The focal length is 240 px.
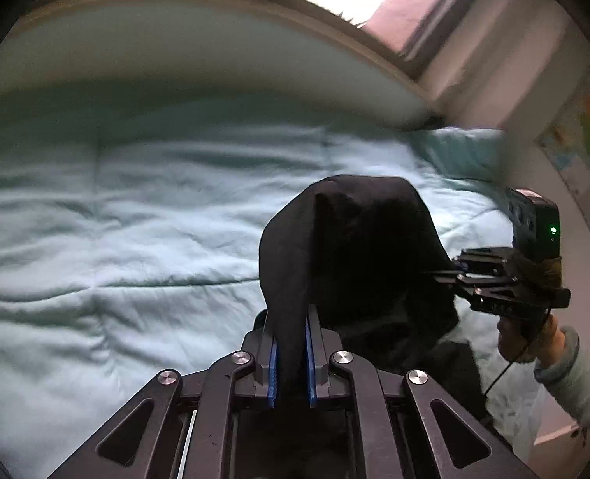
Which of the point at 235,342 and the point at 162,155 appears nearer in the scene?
the point at 235,342

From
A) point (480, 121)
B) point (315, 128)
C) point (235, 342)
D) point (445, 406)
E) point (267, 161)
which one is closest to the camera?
point (445, 406)

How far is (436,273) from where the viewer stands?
0.750 ft

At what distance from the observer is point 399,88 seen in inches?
19.51

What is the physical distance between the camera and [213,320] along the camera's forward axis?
24.3cm

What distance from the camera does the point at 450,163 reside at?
0.634 m

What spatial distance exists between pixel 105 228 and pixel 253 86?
13.72 inches

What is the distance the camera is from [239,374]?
0.217 ft

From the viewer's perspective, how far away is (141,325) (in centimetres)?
19.9

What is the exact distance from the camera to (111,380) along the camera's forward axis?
153mm

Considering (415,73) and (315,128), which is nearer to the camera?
(315,128)

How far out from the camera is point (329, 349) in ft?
0.259

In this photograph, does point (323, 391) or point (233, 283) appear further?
point (233, 283)

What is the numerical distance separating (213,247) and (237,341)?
0.388ft

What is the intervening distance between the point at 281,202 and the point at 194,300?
20.7 cm

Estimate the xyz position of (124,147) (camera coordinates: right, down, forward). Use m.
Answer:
(-0.250, -0.139, 0.270)

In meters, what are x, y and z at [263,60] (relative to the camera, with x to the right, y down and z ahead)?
(-0.055, -0.318, 0.336)

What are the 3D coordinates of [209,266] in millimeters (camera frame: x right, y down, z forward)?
(-102, 32, 274)

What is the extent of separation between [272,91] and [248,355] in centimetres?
46.8

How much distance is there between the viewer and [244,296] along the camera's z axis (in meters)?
0.276

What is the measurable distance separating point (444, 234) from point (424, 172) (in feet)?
0.770

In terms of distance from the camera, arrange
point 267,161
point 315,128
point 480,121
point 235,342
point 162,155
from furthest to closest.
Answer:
1. point 480,121
2. point 315,128
3. point 267,161
4. point 162,155
5. point 235,342

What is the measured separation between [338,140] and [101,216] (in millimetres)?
467
